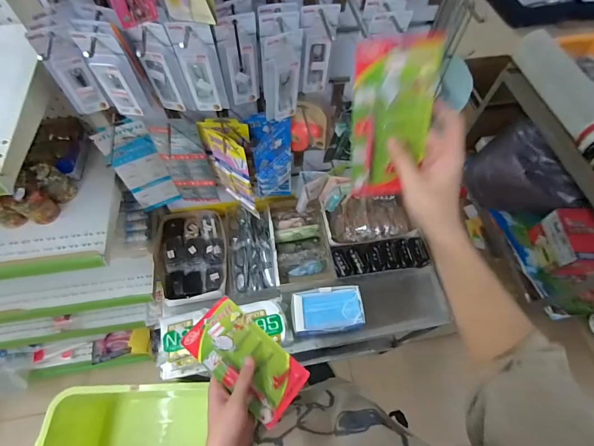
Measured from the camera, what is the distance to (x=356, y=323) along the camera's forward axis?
0.841 m

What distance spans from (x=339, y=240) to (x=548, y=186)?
1.260 metres

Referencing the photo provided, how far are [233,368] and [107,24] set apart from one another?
0.517 metres

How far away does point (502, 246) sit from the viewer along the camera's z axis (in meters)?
1.712

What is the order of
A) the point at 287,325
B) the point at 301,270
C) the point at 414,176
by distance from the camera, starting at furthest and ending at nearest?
the point at 301,270
the point at 287,325
the point at 414,176

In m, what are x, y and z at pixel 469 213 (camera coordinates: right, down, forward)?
(1.022, -0.055, 1.907)

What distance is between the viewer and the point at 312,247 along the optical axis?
38.77 inches

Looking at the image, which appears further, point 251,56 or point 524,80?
point 524,80

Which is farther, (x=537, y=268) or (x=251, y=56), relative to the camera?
(x=537, y=268)

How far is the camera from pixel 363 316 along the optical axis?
854 millimetres

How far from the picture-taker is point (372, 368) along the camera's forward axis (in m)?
1.558

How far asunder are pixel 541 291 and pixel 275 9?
1774mm

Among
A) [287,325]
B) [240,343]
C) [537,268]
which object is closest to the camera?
[240,343]

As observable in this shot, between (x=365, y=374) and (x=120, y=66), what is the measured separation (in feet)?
5.207

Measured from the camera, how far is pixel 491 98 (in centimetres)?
163.7

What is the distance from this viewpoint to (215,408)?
0.460 m

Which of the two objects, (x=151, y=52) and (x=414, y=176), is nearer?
(x=414, y=176)

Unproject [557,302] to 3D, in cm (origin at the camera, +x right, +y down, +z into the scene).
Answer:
(132.2, 40.6, 163.8)

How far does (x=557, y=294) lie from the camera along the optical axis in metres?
1.616

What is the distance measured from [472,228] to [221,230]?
1.564 m

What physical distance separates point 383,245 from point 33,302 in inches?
39.66

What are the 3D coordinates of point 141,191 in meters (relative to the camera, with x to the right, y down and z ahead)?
(-0.386, -0.078, 0.799)

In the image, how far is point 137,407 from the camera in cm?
117.3
